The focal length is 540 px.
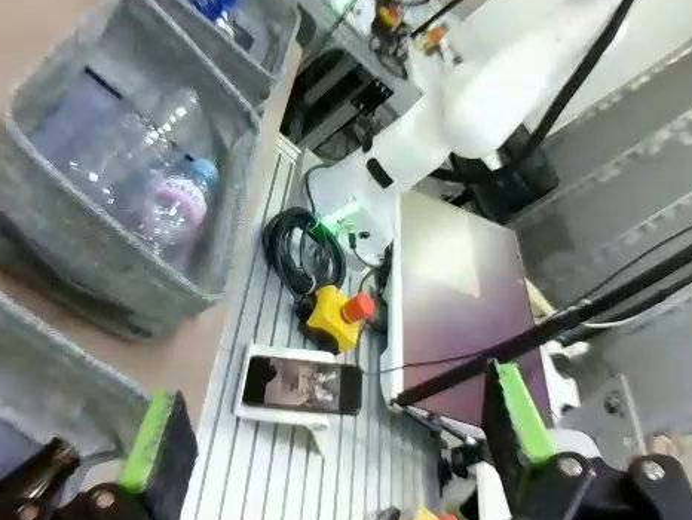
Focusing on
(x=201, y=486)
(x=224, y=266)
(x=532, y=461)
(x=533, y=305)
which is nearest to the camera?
(x=532, y=461)

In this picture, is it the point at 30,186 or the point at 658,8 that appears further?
the point at 658,8

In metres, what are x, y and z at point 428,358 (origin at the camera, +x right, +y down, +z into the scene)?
(0.142, 0.169, 0.907)

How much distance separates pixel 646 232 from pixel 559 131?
3.564 ft

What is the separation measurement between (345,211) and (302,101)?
1.407 m

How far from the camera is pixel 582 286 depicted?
2.828 metres

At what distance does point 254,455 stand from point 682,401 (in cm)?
232.0

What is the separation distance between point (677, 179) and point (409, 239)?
2354 mm

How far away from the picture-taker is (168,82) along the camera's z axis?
548 mm

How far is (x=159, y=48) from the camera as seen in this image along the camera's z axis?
518 millimetres

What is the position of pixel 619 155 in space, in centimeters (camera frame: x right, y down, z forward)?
(168.8, -62.8, 297.5)

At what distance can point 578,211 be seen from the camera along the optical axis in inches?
119.80

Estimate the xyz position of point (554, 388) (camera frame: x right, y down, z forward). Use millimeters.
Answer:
(489, 299, 1172)

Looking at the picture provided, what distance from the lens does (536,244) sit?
124.81 inches

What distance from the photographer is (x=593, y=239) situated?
9.491ft

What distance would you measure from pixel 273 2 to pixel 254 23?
0.162 feet

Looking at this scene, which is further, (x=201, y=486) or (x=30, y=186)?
(x=201, y=486)

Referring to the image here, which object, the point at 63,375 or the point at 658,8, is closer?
the point at 63,375

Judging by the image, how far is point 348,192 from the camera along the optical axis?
3.064ft

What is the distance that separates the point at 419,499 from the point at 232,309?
1.425 feet

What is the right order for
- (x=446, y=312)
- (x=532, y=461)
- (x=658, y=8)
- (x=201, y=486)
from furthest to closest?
(x=658, y=8) → (x=446, y=312) → (x=201, y=486) → (x=532, y=461)

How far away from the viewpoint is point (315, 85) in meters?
2.164

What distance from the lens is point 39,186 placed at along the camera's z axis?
11.84 inches
